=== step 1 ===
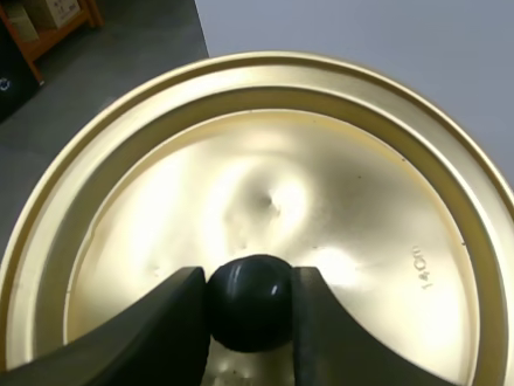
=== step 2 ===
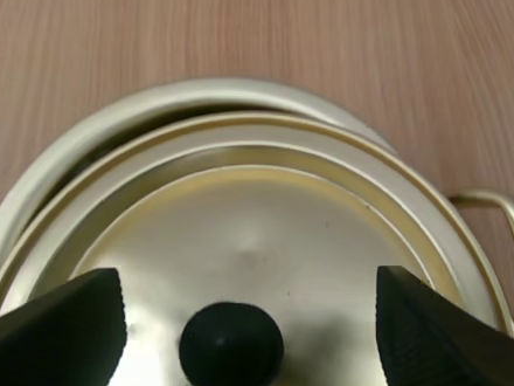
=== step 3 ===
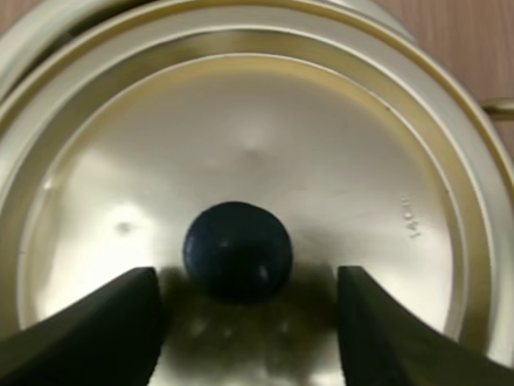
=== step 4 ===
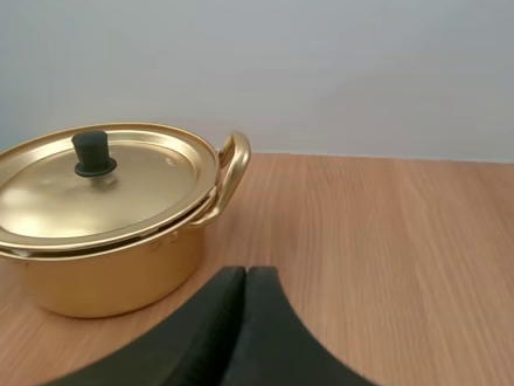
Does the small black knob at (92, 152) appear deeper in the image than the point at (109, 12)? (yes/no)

No.

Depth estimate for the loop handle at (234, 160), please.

About 30.4 centimetres.

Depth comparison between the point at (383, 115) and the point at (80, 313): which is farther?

The point at (383, 115).

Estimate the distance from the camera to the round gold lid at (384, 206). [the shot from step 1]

About 14.3 centimetres.

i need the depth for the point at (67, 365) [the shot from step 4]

About 28.0 centimetres.

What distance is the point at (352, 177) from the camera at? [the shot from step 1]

About 14.7 centimetres.

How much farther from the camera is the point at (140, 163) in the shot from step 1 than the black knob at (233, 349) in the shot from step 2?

2.2 centimetres.

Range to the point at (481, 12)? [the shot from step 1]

About 32.1 centimetres.

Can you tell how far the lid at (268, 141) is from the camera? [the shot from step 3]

About 13.9 centimetres.

